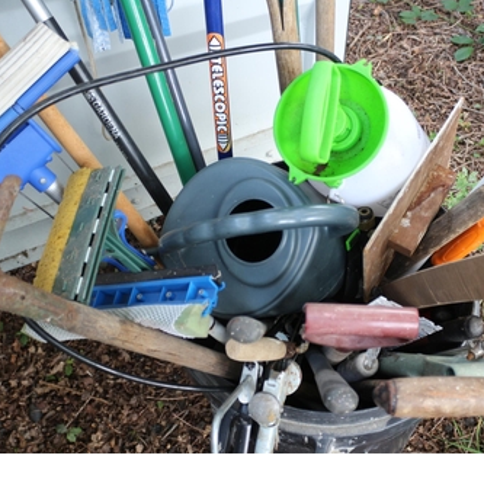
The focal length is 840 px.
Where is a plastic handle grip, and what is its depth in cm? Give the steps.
Position in the image: (265, 224)
Opposite edges: (162, 237), (358, 214)
Span in pixels = √((358 - 162)² + (237 - 214)²) = 197 px
Actual span ≈ 21.9 cm
Distance from the camera = focal length · actual span / span in pixels = 840 · 21.9 / 197 = 93.4 cm
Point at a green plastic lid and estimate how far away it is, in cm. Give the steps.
Position in the image: (330, 122)
Opposite edges: (297, 182), (365, 61)
Span in pixels = √((365 - 297)² + (182 - 61)²) = 139 px
Actual span ≈ 17.3 cm
Distance from the camera = focal length · actual span / span in pixels = 840 · 17.3 / 139 = 104.5 cm
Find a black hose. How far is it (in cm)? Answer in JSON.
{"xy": [114, 80], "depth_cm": 96.0}
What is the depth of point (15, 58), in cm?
90.8
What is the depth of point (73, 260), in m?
0.900
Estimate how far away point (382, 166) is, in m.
1.065
